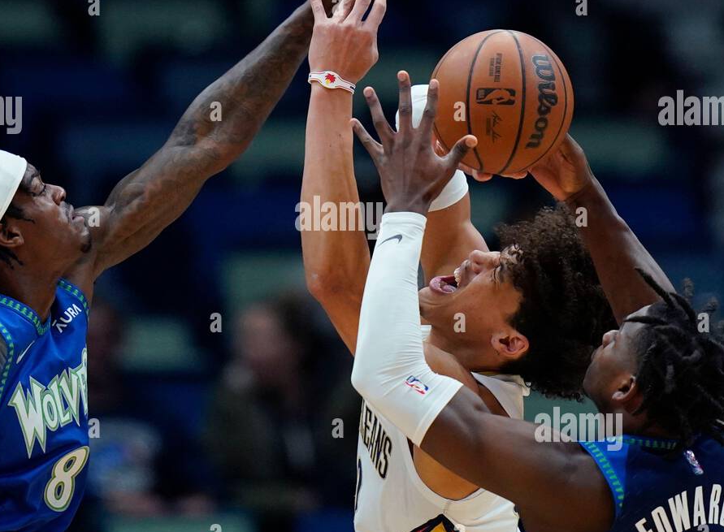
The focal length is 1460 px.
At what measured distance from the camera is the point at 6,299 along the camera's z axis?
367 cm

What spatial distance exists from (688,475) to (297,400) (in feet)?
10.6

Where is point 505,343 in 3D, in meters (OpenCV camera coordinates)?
(0.36, 0.20, 3.71)

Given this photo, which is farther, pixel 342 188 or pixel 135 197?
pixel 135 197

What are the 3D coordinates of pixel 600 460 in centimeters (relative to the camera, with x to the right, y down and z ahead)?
(51, 42, 314)

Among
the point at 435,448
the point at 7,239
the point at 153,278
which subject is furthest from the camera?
the point at 153,278

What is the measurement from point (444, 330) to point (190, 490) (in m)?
2.73

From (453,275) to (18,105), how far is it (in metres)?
4.03

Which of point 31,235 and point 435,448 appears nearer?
point 435,448

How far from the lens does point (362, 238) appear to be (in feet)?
11.9

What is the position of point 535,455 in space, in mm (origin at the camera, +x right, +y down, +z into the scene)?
(367, 399, 3087)

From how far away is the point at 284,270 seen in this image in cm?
694

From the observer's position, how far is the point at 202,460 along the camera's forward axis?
6250 mm

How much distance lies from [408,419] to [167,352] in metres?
3.84

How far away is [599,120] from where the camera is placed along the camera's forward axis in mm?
7828

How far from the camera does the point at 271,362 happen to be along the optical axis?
6283 mm

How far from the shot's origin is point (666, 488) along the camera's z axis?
3.13 meters

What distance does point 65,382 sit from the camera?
3758 millimetres

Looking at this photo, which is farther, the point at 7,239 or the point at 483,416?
the point at 7,239

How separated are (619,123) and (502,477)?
16.5 feet

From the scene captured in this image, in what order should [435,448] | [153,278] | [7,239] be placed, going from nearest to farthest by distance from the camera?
[435,448], [7,239], [153,278]

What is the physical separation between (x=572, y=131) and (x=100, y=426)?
3003mm

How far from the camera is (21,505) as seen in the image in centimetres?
362
